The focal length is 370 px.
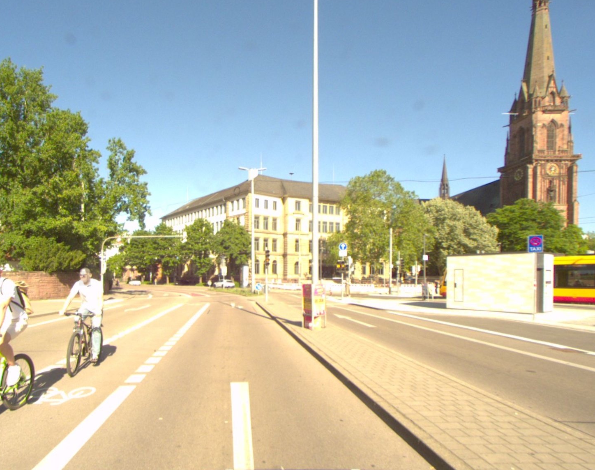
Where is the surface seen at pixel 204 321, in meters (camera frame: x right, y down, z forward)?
(-3.85, 3.50, 14.56)

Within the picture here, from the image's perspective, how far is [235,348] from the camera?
347 inches

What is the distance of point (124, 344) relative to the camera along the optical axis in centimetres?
932

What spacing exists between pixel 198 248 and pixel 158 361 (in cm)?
6918

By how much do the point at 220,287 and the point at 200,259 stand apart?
2973cm

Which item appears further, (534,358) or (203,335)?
(203,335)

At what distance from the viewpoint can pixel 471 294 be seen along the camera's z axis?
2049 cm

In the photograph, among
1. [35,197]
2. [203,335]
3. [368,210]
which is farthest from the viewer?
[368,210]

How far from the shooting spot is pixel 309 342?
9102mm

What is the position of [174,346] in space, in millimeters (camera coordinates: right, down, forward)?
(-3243, 2856, 9029)

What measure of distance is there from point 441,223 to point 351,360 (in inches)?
2797

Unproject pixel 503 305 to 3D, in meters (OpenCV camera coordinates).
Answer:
(9.39, 3.47, 19.50)

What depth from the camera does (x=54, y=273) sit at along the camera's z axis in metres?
27.7

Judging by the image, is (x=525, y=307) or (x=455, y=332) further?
(x=525, y=307)

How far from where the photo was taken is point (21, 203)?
103ft

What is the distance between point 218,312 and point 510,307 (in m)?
13.8

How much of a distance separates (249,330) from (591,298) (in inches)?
979

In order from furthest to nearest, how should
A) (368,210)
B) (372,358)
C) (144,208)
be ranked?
(368,210) → (144,208) → (372,358)

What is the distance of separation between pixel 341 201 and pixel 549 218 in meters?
44.5

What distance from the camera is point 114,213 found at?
33.3 metres

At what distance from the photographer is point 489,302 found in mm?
19919

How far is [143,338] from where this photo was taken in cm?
1031

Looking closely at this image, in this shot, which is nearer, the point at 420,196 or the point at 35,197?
the point at 35,197
